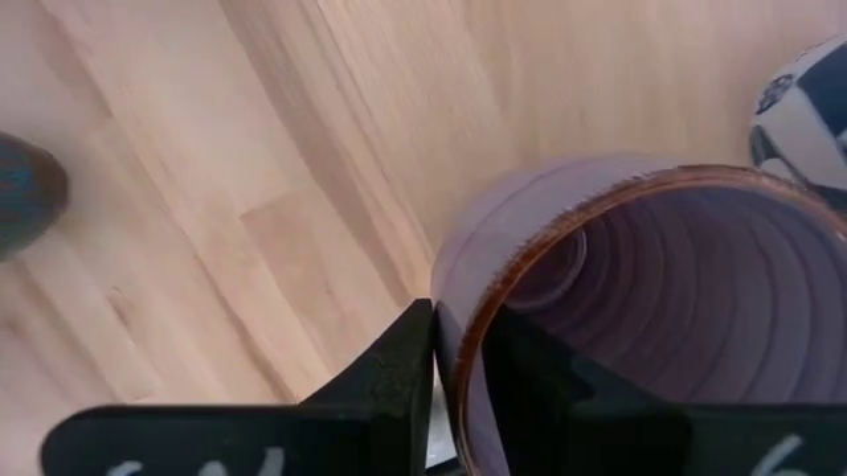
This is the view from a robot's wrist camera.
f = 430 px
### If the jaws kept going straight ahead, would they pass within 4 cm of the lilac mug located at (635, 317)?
No

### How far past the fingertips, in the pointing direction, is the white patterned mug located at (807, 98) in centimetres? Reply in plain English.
The white patterned mug located at (807, 98) is 4.9 cm ahead.

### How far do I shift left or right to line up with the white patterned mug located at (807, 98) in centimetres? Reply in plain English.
11.4 cm to the right to line up with the white patterned mug located at (807, 98).

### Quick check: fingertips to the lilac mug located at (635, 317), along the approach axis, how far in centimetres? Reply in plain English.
Close to 3.0 cm.

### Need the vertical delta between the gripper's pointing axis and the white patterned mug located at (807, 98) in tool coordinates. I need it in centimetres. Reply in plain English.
Just 5.0 cm up.

